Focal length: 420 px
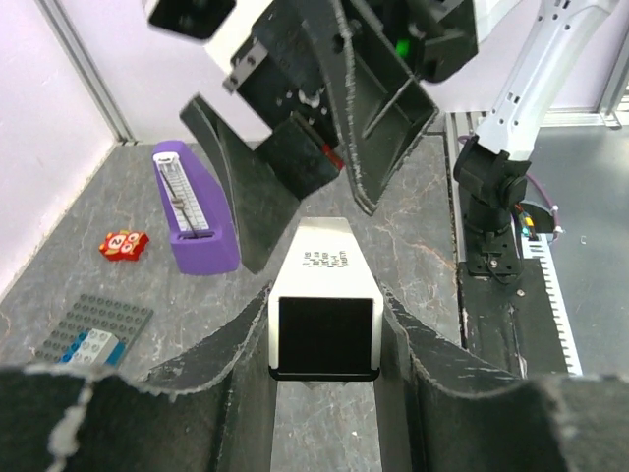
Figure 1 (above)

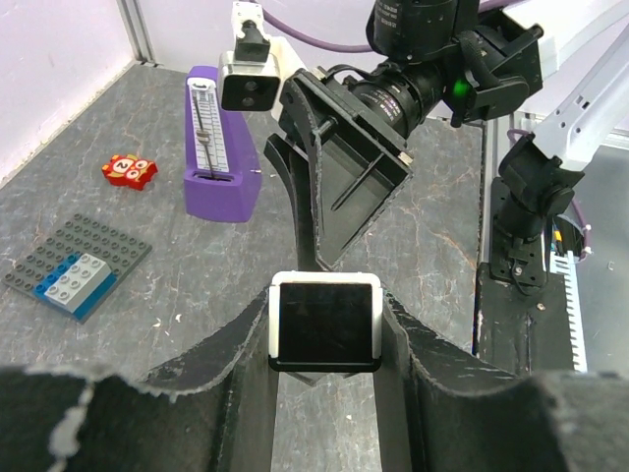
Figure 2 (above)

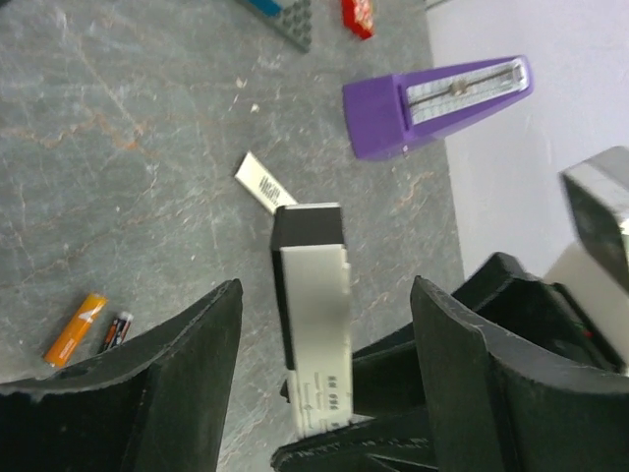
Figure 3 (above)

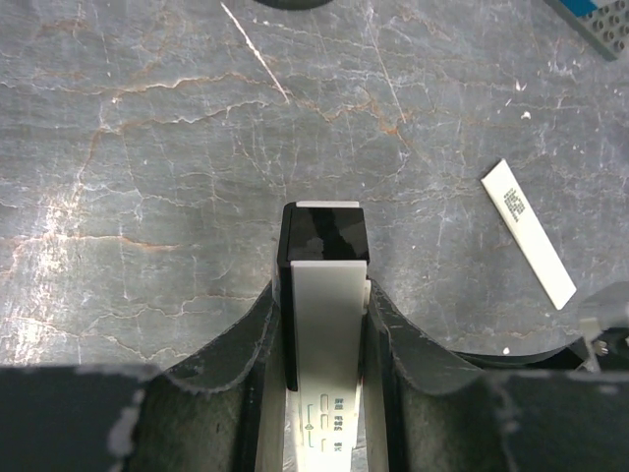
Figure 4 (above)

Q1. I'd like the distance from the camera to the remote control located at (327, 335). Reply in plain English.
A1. Approximately 0.12 metres.

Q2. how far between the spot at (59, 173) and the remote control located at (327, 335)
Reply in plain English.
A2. I'd say 0.19 metres.

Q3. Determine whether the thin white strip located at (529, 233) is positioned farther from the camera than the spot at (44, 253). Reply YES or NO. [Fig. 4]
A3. YES

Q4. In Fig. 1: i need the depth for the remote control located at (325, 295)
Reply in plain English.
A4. Looks like 0.11 metres.

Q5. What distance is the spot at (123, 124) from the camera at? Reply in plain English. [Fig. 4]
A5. Maybe 0.24 metres.

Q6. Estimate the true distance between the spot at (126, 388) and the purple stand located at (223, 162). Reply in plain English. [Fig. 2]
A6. I get 0.55 metres.

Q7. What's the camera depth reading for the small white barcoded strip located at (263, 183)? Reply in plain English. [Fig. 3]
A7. I'd say 0.38 metres.

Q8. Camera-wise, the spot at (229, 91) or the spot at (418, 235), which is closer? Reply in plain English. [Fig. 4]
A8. Pretty sure it's the spot at (229, 91).

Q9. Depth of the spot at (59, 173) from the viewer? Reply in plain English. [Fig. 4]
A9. The depth is 0.24 metres.

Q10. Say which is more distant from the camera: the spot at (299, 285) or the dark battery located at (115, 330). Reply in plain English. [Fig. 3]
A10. the dark battery located at (115, 330)

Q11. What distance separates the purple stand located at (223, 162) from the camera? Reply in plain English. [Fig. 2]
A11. Roughly 0.57 metres.

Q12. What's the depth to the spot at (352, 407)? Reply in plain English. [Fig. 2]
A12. Looks like 0.46 metres.

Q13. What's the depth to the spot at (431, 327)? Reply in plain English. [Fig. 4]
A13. 0.33 metres or so.

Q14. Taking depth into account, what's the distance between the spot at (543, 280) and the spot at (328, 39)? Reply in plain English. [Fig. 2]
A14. ~0.56 metres

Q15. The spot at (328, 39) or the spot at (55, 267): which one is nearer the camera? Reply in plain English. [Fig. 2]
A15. The spot at (55, 267) is nearer.

